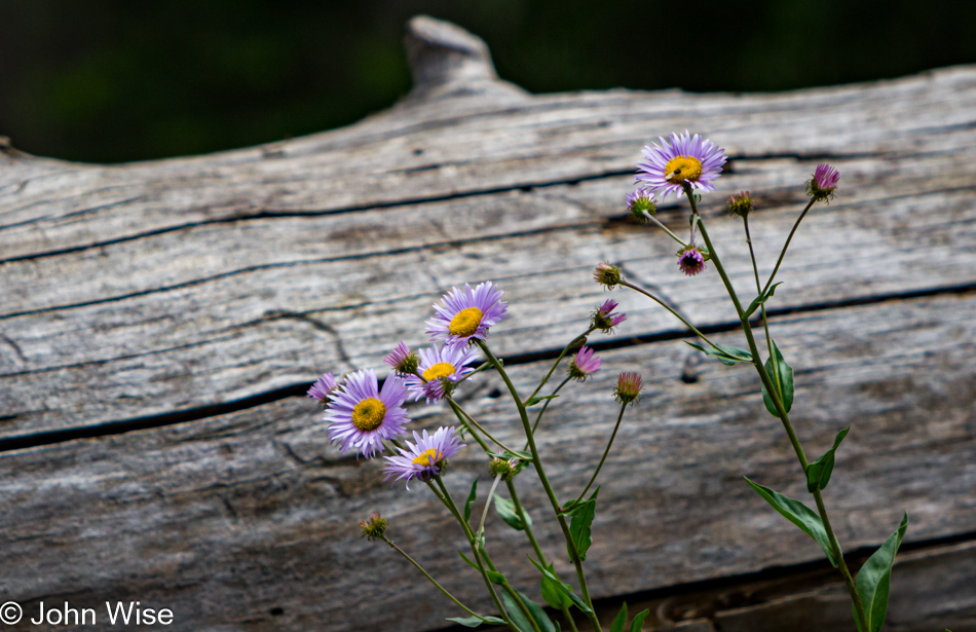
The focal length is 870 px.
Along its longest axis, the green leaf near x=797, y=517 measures 54 millimetres.
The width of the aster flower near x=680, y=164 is 36 millimetres.
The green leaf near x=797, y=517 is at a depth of 368 millimetres.
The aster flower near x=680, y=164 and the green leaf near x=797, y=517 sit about 156 millimetres from each other.
